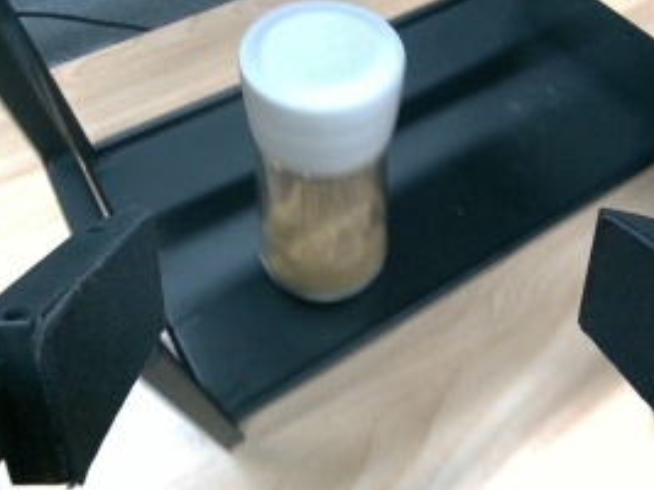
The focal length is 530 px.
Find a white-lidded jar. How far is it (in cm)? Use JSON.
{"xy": [322, 50], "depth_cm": 20.7}
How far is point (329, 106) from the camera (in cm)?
19.7
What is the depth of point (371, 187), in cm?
24.6
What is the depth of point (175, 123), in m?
0.37
